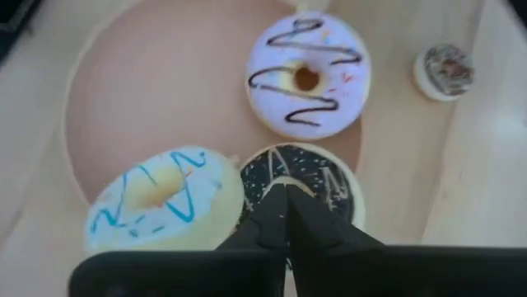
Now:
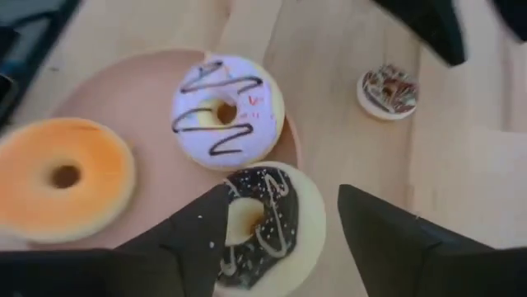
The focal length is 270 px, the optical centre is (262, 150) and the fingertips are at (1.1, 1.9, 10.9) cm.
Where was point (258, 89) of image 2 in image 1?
[355, 66]
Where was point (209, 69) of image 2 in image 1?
[305, 27]
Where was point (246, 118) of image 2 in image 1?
[334, 93]
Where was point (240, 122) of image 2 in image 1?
[326, 96]
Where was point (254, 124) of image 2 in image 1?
[340, 102]
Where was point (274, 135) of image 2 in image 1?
[353, 118]
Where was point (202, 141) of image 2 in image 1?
[279, 103]
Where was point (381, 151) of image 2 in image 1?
[424, 130]
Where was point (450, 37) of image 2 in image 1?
out of view
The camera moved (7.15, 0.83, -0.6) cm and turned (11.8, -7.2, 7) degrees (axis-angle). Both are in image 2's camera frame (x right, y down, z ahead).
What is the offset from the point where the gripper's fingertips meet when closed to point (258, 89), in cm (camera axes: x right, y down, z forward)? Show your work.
Match in image 1: (355, 66)
Lens distortion: small
Corrected for the turn = (355, 66) rotated by (-11.8, 7.2, -7) degrees = (382, 109)
Disparity in x = 382 - 258 = 124 px
Pixels from centre = 382 - 262 = 120 px
Depth = (focal length * move right - pixels from centre * move ahead) / disparity = (270 * 7.15 - 120 * (-0.6)) / 124 = (1930.5 - (-72)) / 124 = 2002.5 / 124 = 16.1 cm
Right of the camera = (x - centre x) * depth / focal length = (258 - 262) * 16.1 / 270 = -0.2 cm
Down from the camera = (y - centre y) * depth / focal length = (89 - 150) * 16.1 / 270 = -3.6 cm
Offset = (right, down, depth) - fingertips = (-0.2, -3.6, 16.1) - (1.1, 1.9, 10.9) = (-1.3, -5.5, 5.2) cm
Would the fingertips close on that exact spot? no
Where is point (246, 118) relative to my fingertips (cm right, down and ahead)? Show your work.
Match in image 1: (334, 93)
Lens distortion: small
Corrected for the turn = (334, 93) rotated by (-11.8, 7.2, -7) degrees = (365, 138)
Disparity in x = 365 - 246 = 119 px
Pixels from centre = 365 - 262 = 103 px
Depth = (focal length * move right - pixels from centre * move ahead) / disparity = (270 * 7.15 - 103 * (-0.6)) / 119 = (1930.5 - (-61.8)) / 119 = 1992.3 / 119 = 16.7 cm
Right of the camera = (x - centre x) * depth / focal length = (246 - 262) * 16.7 / 270 = -1.0 cm
Down from the camera = (y - centre y) * depth / focal length = (118 - 150) * 16.7 / 270 = -2.0 cm
Offset = (right, down, depth) - fingertips = (-1.0, -2.0, 16.7) - (1.1, 1.9, 10.9) = (-2.1, -3.9, 5.8) cm
Would the fingertips close on that exact spot? no
